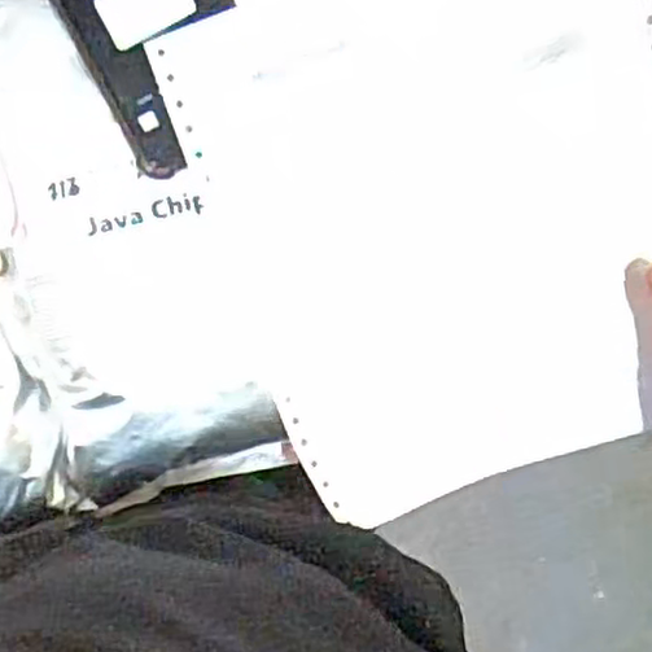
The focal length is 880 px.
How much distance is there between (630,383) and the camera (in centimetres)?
48.4

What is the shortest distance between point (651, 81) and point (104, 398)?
1.045 ft

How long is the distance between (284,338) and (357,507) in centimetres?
9.9

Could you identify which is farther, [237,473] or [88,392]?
[237,473]

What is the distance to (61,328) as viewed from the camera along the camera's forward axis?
1.490 ft

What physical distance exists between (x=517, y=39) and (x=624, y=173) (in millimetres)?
87

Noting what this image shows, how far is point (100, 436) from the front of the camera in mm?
463

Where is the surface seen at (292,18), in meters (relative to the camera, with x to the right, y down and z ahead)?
(-0.017, -0.149, 0.435)

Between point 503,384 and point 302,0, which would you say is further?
point 503,384

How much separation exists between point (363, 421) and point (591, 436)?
4.89 inches

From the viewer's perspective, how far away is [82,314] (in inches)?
17.80

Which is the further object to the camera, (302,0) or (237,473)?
(237,473)

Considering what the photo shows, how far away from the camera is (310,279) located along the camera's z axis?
46.8 centimetres

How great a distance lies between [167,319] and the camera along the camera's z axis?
1.500 feet

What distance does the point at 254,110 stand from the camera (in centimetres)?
43.7

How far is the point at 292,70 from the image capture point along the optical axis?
0.435m

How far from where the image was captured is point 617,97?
455 millimetres

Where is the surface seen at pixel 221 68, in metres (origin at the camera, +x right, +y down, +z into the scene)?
(-0.051, -0.125, 0.430)

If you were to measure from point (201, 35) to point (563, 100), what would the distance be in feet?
0.599

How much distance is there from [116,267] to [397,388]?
0.536 feet

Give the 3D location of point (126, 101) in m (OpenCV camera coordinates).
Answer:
(-0.098, -0.109, 0.430)
